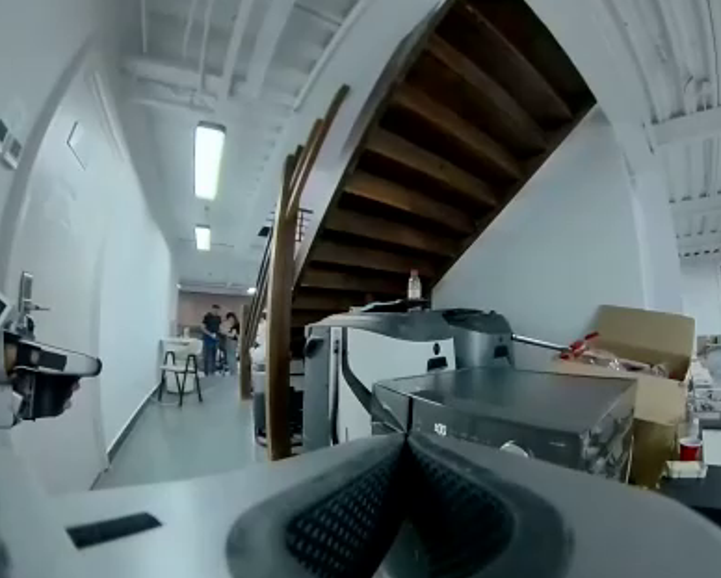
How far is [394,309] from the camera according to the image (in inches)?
48.75

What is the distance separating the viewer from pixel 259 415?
7.139 ft

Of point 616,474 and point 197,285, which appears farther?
point 197,285

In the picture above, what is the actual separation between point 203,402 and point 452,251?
11.219 ft

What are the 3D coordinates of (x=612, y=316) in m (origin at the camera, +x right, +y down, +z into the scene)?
(1.406, 0.156, 1.192)

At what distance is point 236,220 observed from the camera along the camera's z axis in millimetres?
3662

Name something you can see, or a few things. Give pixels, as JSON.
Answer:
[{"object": "dial", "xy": [517, 450]}]

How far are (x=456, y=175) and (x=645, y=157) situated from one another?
4.814 ft

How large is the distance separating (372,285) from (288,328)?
28.42 inches

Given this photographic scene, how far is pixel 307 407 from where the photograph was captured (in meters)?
1.33

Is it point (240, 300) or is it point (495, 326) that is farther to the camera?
point (240, 300)

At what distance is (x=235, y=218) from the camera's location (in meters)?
3.60

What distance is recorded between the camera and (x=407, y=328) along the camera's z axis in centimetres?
110.2

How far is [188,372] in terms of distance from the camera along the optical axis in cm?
319.2

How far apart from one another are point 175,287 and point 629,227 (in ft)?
17.73

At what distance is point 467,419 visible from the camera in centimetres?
47.1

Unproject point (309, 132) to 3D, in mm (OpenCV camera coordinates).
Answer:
(-378, -1070, 1822)

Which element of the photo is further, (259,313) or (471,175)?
(259,313)
